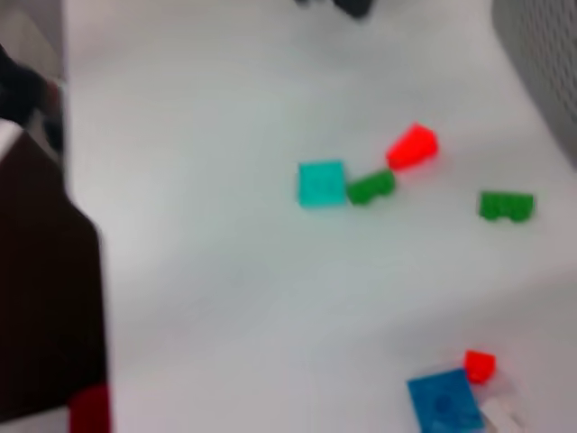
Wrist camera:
Q1. Please tell me the depth of the surface at column 425, row 89 as seen from the camera. Answer in cm.
A1. 40.8 centimeters

Q2. Is the camera more than 72 centimeters away from the surface at column 544, row 322?
A2. No

Q3. What's the distance between the surface at column 544, row 322 and the surface at column 554, row 320 in cm?
A3. 0.5 centimeters

Q4. The surface at column 325, row 47 and the surface at column 8, row 415: distance in cm?
A4. 76.1 centimeters

Q5. depth of the surface at column 87, row 134
Answer in cm.
A5. 45.1 centimeters

Q6. Please determine how far apart the surface at column 87, row 134 and the surface at column 423, row 156 are. Answer in cm.
A6. 27.1 centimeters

Q7. Please report the distance between the lens and the surface at column 554, row 320. Answer in cm.
A7. 30.9 centimeters

Q8. Is the separation between the surface at column 8, row 415 and the camera under 200 centimeters?
A8. Yes

